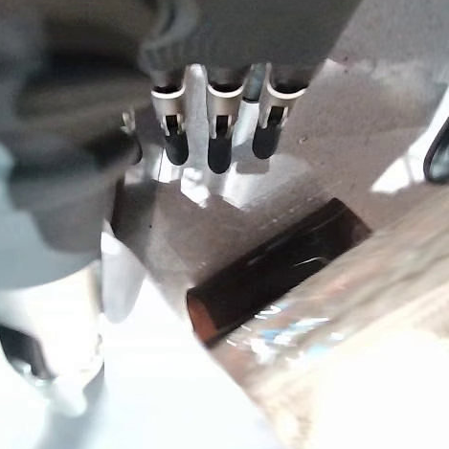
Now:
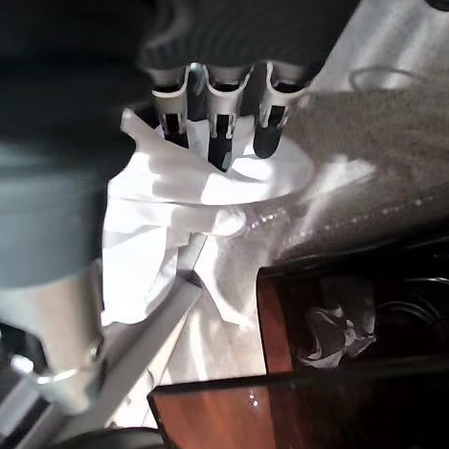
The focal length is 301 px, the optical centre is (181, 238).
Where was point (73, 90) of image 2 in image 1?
on the gripper
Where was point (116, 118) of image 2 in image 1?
on the gripper
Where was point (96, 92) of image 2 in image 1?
on the gripper
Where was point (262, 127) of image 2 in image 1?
on the gripper
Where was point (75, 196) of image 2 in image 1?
on the gripper
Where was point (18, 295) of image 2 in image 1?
on the gripper
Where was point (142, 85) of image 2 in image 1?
on the gripper
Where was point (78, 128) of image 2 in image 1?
on the gripper
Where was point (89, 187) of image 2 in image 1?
on the gripper
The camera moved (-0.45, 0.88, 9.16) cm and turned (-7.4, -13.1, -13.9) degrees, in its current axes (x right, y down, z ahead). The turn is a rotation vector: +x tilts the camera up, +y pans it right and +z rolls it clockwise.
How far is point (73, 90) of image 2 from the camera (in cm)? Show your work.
Same point in image 1: it moves with the camera, so can't triangulate
Depth by eye ≈ 5.0 cm
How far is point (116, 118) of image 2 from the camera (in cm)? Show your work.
Same point in image 1: it moves with the camera, so can't triangulate
Depth by eye ≈ 5.8 cm
